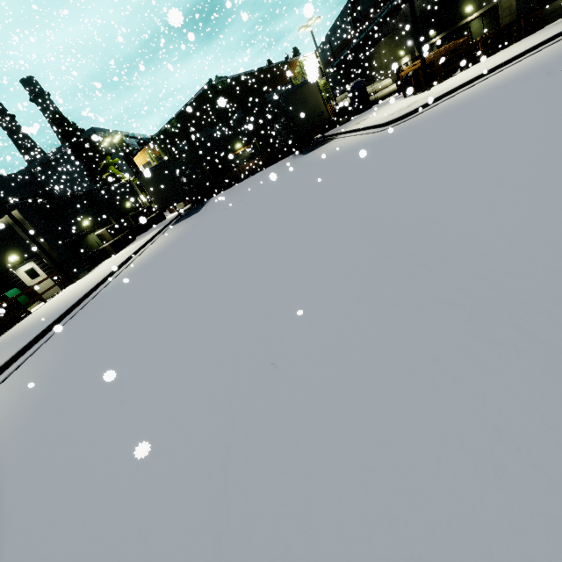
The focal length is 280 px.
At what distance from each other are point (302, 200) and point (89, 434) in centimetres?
779

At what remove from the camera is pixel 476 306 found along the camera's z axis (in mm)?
2498

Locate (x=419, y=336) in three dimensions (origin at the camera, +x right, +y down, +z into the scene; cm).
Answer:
(124, 50, 251)

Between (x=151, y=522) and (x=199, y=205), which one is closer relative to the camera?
(x=151, y=522)

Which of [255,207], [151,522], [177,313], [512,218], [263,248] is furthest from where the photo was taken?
[255,207]

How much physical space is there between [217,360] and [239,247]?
4.66 metres

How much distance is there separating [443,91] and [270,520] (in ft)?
55.7

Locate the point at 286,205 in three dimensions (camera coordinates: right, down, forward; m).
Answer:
(0.20, -2.60, 9.62)

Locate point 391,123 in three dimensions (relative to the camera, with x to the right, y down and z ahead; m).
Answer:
(5.31, -7.59, 13.53)

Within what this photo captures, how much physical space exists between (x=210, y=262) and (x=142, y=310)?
2.11 meters

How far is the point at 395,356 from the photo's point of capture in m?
2.45

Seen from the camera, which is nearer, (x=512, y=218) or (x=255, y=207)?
(x=512, y=218)

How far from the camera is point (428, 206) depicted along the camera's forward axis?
4.58 m

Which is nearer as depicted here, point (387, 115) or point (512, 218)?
point (512, 218)

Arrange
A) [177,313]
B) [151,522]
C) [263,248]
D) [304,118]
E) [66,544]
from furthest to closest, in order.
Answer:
[304,118], [263,248], [177,313], [66,544], [151,522]

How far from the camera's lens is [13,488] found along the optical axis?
3371mm

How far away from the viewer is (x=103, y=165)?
32781 millimetres

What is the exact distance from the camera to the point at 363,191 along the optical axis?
6844mm

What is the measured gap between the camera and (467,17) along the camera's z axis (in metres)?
20.1

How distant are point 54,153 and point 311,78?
190ft

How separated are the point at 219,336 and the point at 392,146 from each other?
30.2 ft

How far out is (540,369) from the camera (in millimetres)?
1842

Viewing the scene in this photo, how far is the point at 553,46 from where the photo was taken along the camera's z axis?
1162cm
